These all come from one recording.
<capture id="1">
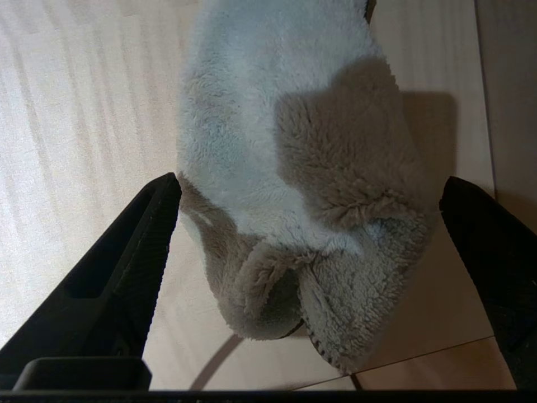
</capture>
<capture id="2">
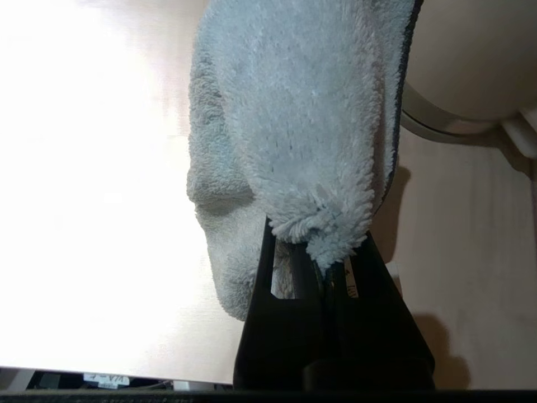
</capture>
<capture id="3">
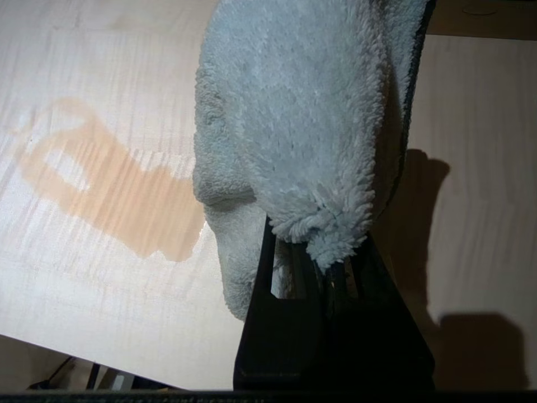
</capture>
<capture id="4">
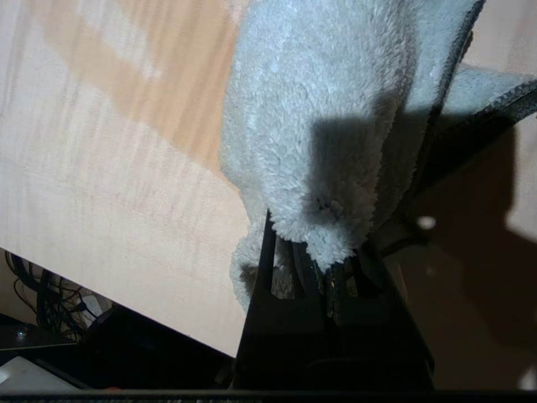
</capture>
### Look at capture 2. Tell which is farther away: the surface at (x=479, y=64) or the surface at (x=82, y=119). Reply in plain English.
I think the surface at (x=82, y=119).

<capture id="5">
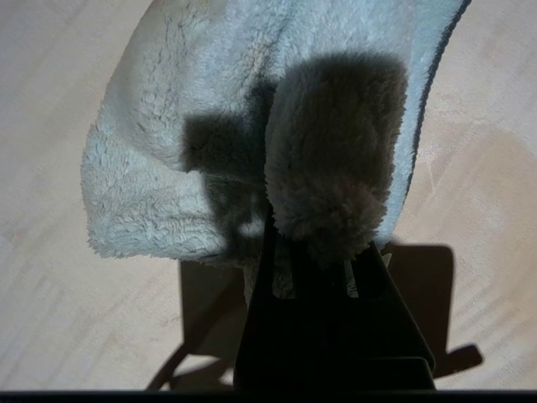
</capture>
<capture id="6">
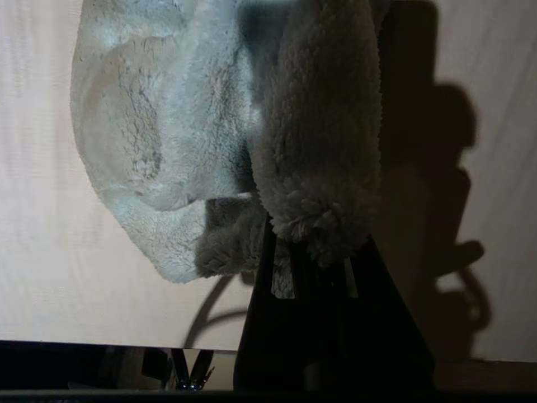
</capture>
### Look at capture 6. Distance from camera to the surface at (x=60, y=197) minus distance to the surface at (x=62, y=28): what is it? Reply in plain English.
Around 3.6 cm deeper.

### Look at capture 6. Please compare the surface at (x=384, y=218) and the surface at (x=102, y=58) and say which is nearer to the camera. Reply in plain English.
Should be the surface at (x=102, y=58).

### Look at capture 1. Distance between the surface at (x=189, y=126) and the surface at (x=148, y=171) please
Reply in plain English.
Approximately 5.6 cm.

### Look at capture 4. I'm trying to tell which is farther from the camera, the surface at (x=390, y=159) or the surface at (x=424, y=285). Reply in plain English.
The surface at (x=424, y=285), by depth.

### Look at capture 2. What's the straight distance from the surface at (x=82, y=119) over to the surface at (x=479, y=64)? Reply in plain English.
Somewhere around 34.8 cm.

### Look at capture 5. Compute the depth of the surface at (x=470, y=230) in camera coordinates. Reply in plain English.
The depth is 13.7 cm.

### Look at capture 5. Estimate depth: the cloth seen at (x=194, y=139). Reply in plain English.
About 12.0 cm.

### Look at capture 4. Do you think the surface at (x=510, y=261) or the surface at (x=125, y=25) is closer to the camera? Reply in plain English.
I'd say the surface at (x=510, y=261).

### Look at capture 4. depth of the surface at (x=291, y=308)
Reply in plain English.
It's about 8.2 cm away.

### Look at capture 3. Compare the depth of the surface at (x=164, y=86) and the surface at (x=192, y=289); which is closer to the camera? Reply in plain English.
The closer one is the surface at (x=192, y=289).

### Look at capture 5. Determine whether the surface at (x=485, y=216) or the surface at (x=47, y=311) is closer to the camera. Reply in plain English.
The surface at (x=485, y=216) is closer.

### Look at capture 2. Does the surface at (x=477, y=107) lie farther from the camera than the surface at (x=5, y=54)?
No

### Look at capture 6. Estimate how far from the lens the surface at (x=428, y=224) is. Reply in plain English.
Around 19.3 cm.

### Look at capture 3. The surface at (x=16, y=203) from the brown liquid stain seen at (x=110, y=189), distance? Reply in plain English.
It's about 10.3 cm.

